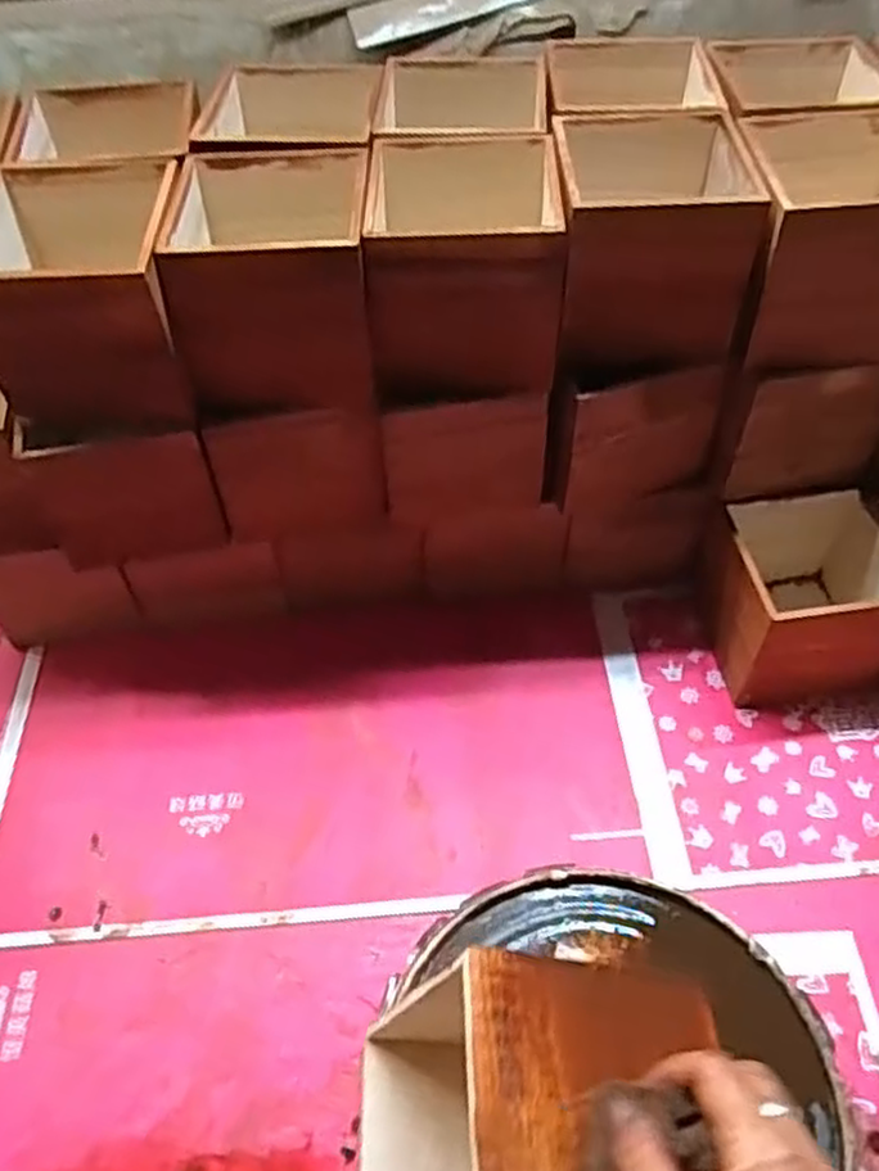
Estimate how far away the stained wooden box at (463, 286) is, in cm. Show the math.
Opposite edges: (463, 139), (463, 399)
True size: about 18.7 cm
Size in the image = 399 - 139 = 260 px
Focal length: about 890 px
Distance from the camera = focal length * true size / size in the image = 890 * 18.7 / 260 = 64.0 cm
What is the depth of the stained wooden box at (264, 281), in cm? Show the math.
Opposite edges: (258, 153), (258, 413)
True size: about 18.2 cm
Size in the image = 413 - 153 = 260 px
Distance from the camera = focal length * true size / size in the image = 890 * 18.2 / 260 = 62.3 cm
